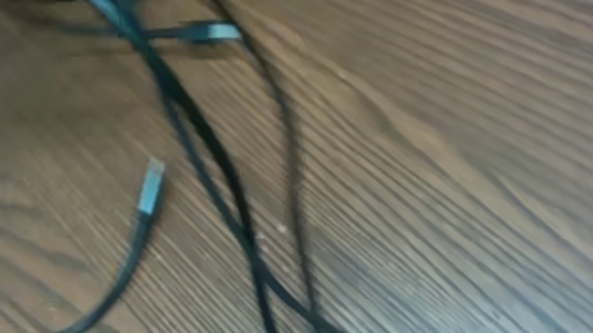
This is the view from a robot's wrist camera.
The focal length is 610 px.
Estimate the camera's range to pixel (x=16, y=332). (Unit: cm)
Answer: Maybe 28.7 centimetres.
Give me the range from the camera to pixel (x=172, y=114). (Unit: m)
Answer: About 0.329 metres.
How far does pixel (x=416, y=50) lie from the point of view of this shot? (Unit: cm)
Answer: Close to 32.4 centimetres.
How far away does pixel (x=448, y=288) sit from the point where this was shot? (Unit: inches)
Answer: Roughly 10.6 inches.
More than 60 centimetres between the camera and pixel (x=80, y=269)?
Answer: no
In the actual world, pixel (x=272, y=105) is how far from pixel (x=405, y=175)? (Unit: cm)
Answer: They're about 7.8 centimetres apart.
